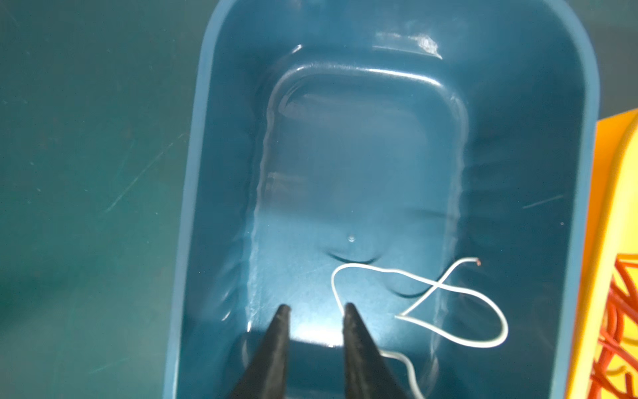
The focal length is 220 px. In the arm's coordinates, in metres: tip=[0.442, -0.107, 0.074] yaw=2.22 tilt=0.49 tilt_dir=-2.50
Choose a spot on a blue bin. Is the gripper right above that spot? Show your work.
Blue bin: pixel (393, 128)
Going straight down, the gripper lands at: (316, 273)
Offset right in the image ≈ 0.052 m
Offset up in the image ≈ 0.092 m
Image right, in the arm's axes = (cos(yaw), sin(yaw)) = (cos(2.22), sin(2.22)) = (-0.605, 0.797)
Image up, in the arm's axes = (-sin(yaw), cos(yaw)) = (-0.797, -0.605)
Move = offset right * image right + offset up * image up = 0.052 * (-0.605, 0.797) + 0.092 * (-0.797, -0.605) = (-0.105, -0.014) m
New position = tip + move = (0.442, -0.107) + (-0.105, -0.014) = (0.337, -0.121) m
Length of the move = sqrt((-0.105)^2 + (-0.014)^2) = 0.106 m
Lined up (within 0.02 m)? 0.106 >= 0.02, so no
